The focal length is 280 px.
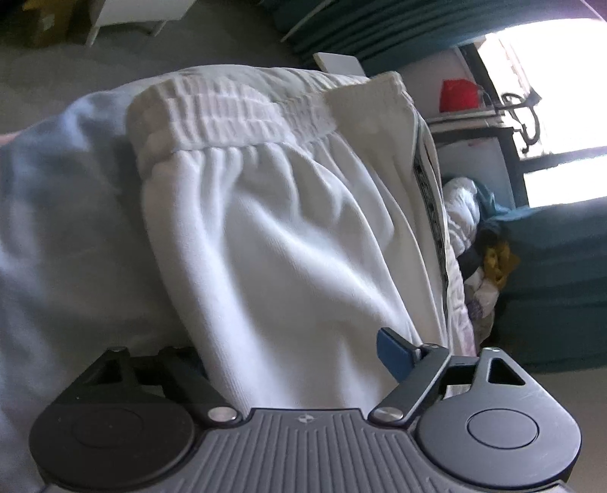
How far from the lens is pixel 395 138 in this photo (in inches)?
11.98

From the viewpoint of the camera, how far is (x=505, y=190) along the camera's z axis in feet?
4.42

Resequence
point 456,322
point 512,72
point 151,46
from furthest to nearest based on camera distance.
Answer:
point 512,72 > point 151,46 > point 456,322

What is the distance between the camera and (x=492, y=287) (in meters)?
1.18

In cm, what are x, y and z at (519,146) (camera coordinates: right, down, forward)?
(129.5, -72.2, 124.9)

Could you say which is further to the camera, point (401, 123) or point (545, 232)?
point (545, 232)

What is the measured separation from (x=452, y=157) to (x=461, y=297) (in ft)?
3.64

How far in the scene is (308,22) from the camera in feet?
3.99

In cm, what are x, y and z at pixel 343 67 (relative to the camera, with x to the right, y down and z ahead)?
(14.7, -77.3, 91.2)

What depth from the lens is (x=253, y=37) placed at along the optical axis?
45.49 inches

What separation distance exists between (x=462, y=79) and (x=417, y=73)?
339mm

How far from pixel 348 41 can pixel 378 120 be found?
1.47 m

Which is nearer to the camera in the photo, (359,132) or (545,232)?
(359,132)

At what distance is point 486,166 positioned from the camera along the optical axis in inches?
52.16

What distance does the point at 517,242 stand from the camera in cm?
130.7

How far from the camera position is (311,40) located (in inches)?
50.82

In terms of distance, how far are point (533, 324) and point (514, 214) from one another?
915 mm
